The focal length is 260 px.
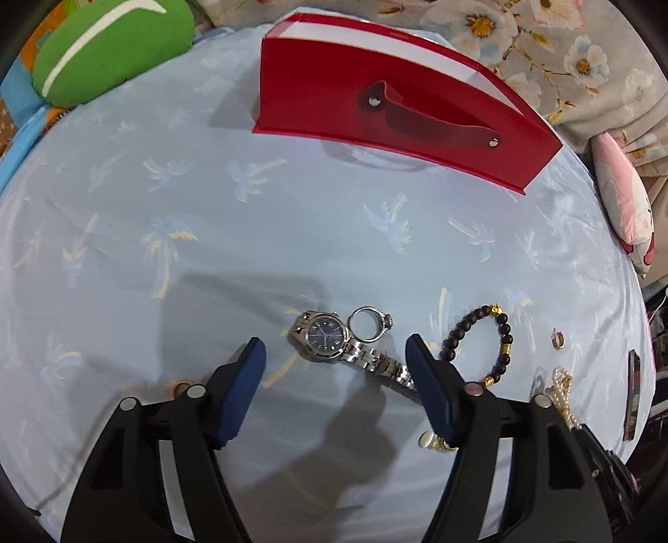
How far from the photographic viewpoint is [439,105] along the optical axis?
173 millimetres

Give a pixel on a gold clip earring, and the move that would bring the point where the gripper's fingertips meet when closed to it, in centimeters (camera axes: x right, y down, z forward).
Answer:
(432, 441), offset (5.6, 6.1, -1.6)

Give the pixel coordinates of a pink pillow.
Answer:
(622, 201)

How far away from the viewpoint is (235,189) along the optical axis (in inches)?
6.52

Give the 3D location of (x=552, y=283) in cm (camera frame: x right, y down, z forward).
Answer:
(22.4, 1.3, 19.3)

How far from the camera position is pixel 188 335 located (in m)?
0.117

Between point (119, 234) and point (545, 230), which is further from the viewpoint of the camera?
point (545, 230)

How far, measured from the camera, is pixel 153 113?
198 millimetres

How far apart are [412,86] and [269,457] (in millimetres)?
263

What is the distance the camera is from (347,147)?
0.210m

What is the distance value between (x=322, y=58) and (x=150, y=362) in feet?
0.745

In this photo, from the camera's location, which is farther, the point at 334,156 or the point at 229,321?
the point at 334,156

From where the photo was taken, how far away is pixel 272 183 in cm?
17.4

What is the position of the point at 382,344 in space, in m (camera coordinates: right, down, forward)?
(0.027, 0.041, 0.136)

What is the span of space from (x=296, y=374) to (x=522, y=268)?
0.693 feet

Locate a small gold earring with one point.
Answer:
[557,338]

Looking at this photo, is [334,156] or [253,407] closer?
[253,407]

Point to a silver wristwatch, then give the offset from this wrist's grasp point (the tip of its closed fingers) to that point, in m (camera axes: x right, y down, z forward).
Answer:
(324, 336), offset (-0.005, -0.001, -0.003)

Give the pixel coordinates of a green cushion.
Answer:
(109, 46)

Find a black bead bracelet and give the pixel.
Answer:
(480,345)

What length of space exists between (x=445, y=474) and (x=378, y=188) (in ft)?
0.674

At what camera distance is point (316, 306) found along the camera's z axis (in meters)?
0.139

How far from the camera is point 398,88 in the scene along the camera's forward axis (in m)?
0.163
